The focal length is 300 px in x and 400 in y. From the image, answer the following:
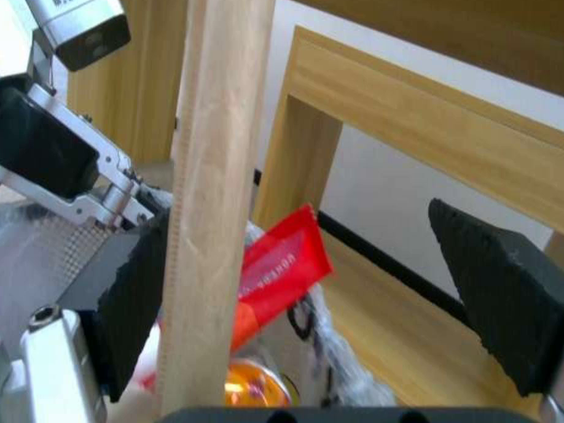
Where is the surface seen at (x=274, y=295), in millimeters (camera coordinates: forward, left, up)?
(162, 4, -34)

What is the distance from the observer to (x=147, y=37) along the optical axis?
3.006 feet

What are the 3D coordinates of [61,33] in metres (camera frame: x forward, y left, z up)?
(0.150, 0.111, 0.068)

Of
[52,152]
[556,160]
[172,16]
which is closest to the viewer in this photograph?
[52,152]

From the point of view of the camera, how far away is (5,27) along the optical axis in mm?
139

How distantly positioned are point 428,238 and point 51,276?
3.755ft

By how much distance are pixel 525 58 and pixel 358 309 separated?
0.51 meters

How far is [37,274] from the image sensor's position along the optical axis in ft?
0.53

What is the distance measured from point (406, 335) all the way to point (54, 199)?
65.0cm

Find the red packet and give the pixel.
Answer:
[278, 273]

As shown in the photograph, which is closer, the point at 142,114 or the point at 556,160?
the point at 556,160

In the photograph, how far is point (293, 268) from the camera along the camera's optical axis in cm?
16.5

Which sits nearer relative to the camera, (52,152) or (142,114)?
(52,152)

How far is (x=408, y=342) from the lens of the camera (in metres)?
0.62

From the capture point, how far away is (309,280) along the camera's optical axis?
16.6 centimetres

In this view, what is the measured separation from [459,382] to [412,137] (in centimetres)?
39.2

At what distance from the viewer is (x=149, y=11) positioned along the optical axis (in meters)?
0.89

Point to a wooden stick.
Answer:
[217,175]

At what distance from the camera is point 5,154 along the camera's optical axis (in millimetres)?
138
